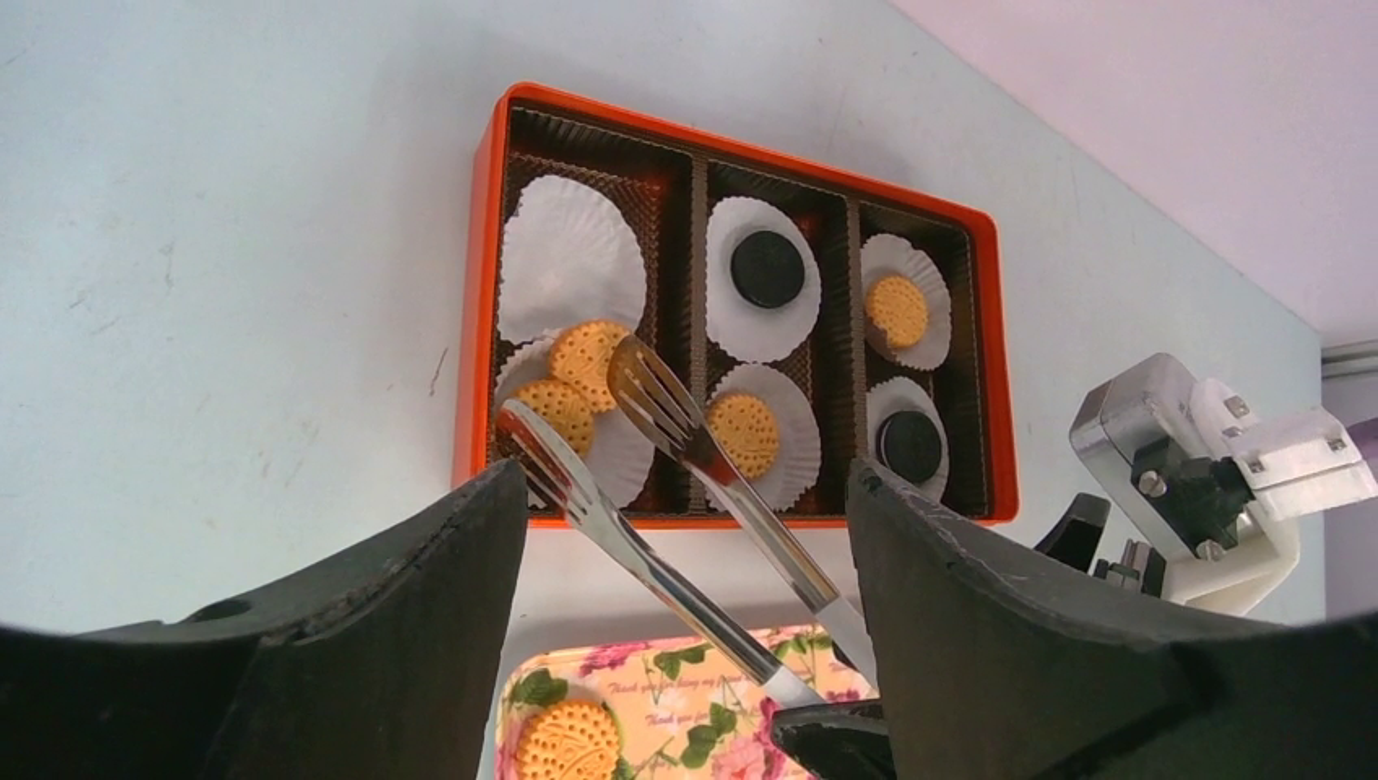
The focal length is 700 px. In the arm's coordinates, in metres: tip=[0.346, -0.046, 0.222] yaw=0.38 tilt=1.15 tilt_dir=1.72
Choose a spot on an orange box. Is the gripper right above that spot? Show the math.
Orange box: at (486, 293)
Going straight down, the gripper lands at: (482, 514)
Offset right in the image ≈ -0.012 m
Offset up in the image ≈ 0.097 m
Image right, in the arm's axes = (cos(yaw), sin(yaw)) = (cos(0.38), sin(0.38)) = (0.929, 0.371)
Image up, in the arm's axes = (-sin(yaw), cos(yaw)) = (-0.371, 0.929)
Move = offset right * image right + offset up * image up = -0.012 * (0.929, 0.371) + 0.097 * (-0.371, 0.929) = (-0.047, 0.086) m
Target = tip + move = (0.346, -0.046) + (-0.047, 0.086) = (0.299, 0.040) m
Length of the move = sqrt((-0.047)^2 + 0.086^2) = 0.098 m
Lined up (within 0.02 m)? 0.098 >= 0.02, so no
